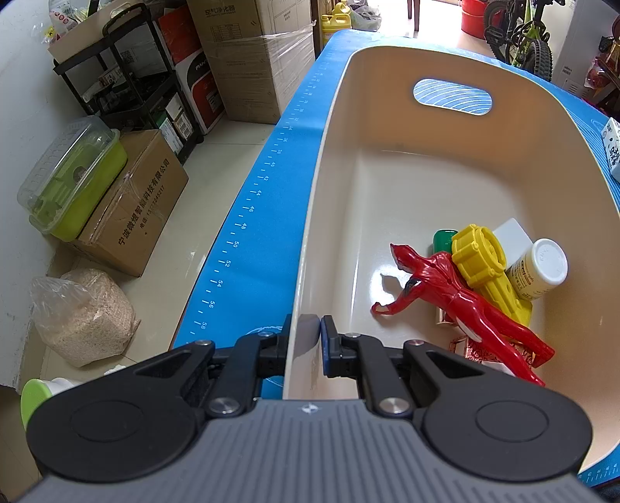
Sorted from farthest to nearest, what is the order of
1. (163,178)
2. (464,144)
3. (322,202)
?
(163,178) > (464,144) > (322,202)

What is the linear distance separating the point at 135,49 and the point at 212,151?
48.7cm

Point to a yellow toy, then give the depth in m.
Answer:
(484, 266), 0.172 m

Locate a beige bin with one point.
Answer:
(333,127)

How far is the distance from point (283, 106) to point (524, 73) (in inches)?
30.71

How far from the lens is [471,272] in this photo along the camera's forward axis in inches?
7.03

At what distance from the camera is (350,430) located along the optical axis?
0.047 meters

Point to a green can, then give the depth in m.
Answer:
(444,239), 0.209 m

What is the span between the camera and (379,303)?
0.692 feet

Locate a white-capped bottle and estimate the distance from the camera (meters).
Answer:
(543, 270), 0.152 meters

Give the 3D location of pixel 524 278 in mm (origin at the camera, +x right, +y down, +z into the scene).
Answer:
(155, 19, 168)

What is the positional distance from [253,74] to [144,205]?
1.759ft

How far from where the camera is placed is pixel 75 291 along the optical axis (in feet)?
1.758

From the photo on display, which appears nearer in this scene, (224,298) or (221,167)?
(224,298)

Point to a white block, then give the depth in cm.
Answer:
(512, 231), 20.3 cm

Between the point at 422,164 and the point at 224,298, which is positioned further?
the point at 422,164

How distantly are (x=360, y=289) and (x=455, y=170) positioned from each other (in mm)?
167

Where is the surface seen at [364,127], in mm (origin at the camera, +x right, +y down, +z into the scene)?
(51, -121, 259)

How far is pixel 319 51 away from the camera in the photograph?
1060 millimetres

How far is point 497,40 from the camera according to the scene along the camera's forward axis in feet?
3.608

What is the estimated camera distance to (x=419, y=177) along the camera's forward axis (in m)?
0.268

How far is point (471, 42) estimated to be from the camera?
1.295m
